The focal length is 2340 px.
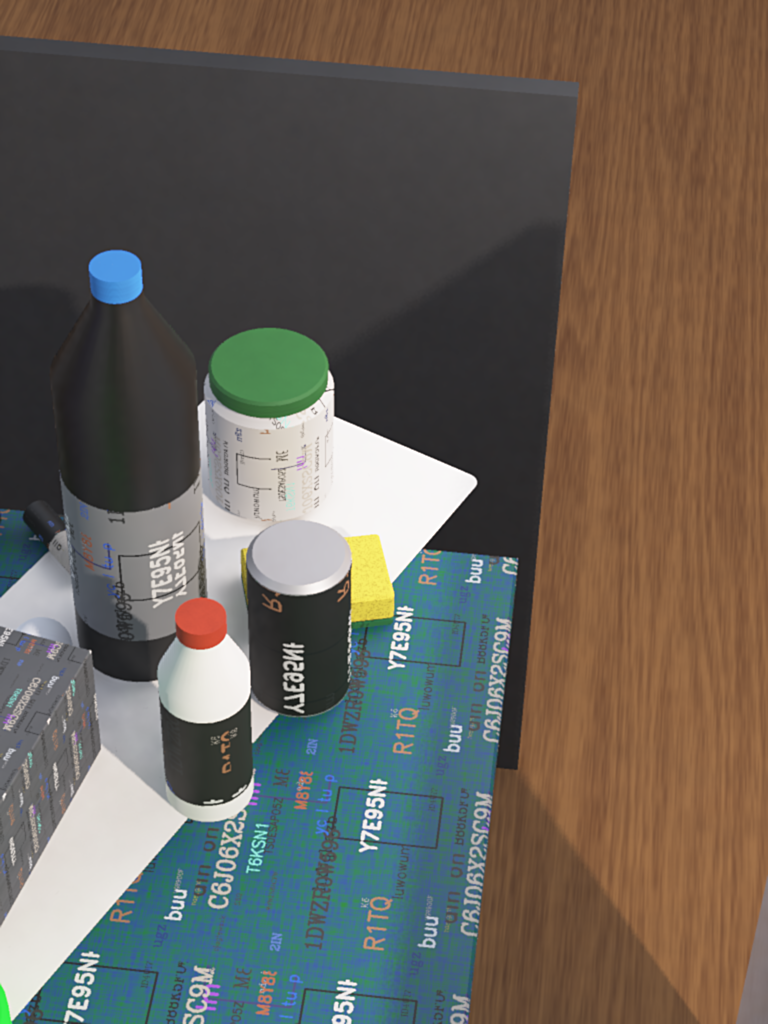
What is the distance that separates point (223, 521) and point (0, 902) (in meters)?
0.366

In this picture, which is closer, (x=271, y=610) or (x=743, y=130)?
(x=271, y=610)

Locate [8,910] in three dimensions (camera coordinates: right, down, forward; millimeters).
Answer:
(-225, 239, 1400)

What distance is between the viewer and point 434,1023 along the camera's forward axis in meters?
1.352

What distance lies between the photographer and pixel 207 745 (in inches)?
55.31

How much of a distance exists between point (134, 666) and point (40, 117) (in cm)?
53.0

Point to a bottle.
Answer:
(128, 472)

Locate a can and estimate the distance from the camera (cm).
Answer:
[299,617], 144.8 cm

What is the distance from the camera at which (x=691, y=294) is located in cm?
287.0

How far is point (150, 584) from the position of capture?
1477 millimetres

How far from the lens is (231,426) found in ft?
5.213

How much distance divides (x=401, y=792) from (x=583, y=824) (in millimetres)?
827

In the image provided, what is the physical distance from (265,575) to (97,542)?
0.108 m

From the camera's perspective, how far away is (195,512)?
4.817ft

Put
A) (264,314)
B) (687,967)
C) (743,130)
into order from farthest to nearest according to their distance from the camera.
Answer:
(743,130)
(687,967)
(264,314)

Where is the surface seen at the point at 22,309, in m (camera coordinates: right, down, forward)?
(-0.307, -0.172, 1.982)

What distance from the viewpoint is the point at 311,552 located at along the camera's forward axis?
1.455 metres

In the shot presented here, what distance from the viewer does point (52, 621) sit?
152.5cm
